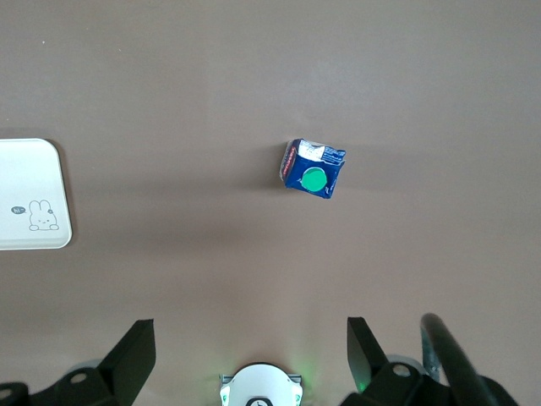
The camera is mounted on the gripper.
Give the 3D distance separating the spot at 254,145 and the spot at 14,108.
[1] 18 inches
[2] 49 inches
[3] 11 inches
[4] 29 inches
[1]
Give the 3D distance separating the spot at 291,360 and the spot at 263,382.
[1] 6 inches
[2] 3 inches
[2]
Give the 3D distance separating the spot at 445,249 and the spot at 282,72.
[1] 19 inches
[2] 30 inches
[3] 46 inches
[1]
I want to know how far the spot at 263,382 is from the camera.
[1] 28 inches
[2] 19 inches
[1]
